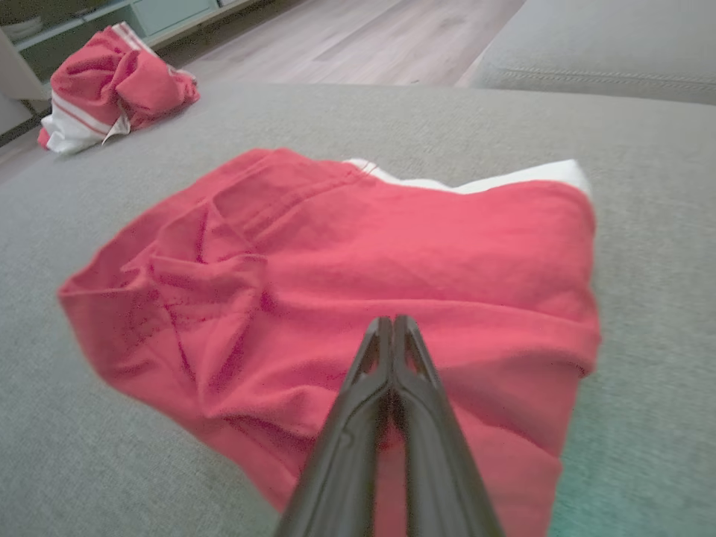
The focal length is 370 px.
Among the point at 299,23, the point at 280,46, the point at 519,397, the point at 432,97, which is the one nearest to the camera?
the point at 519,397

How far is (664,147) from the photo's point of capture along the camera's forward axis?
0.717 feet

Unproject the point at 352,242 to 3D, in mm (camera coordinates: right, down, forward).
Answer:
(-2, -11, 152)

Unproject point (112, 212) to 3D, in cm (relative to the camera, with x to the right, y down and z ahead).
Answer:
(-19.1, -4.3, 30.3)

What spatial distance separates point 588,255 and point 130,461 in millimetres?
213

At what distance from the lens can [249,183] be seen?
0.160 meters

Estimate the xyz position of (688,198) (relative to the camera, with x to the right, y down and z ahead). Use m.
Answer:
(0.177, -0.039, 0.182)

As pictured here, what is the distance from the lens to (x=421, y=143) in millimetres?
273

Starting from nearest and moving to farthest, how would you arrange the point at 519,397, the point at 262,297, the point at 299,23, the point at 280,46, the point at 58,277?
the point at 519,397
the point at 262,297
the point at 58,277
the point at 280,46
the point at 299,23

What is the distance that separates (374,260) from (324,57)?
1846 mm

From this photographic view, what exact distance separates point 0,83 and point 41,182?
190.3cm

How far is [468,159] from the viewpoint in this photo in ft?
0.802

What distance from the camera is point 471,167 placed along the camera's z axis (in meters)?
0.237

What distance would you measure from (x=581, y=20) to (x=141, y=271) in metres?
0.594

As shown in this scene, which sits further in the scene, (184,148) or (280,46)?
(280,46)

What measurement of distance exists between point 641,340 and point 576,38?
18.46 inches

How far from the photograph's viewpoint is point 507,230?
13.7 cm

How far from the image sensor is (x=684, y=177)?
0.194 meters

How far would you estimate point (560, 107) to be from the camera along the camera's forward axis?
0.930ft

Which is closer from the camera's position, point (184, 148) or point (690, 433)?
point (690, 433)

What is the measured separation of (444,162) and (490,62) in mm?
351

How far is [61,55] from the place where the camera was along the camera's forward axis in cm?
174.6
